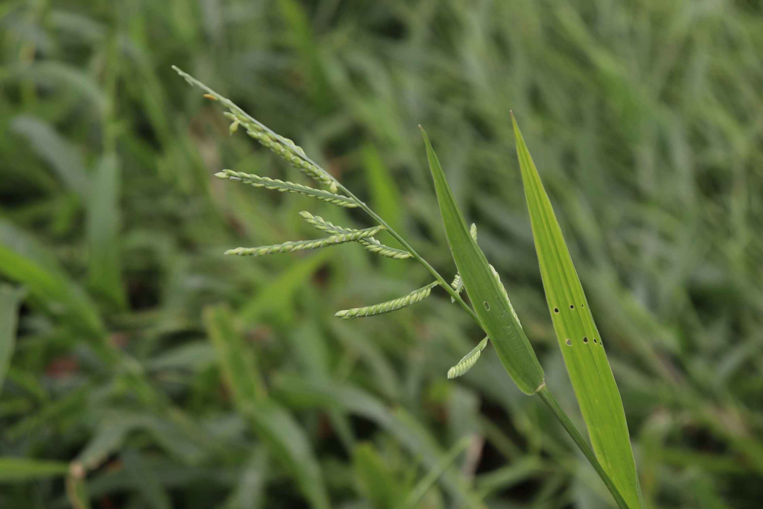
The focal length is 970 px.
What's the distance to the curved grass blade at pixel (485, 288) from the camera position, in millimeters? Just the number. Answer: 252
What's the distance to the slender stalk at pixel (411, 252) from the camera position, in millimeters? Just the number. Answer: 238
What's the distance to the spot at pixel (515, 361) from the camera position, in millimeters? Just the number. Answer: 254
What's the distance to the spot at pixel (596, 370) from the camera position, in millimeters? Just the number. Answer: 262
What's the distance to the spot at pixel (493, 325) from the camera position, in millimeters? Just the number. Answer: 252
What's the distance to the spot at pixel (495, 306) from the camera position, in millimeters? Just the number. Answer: 252
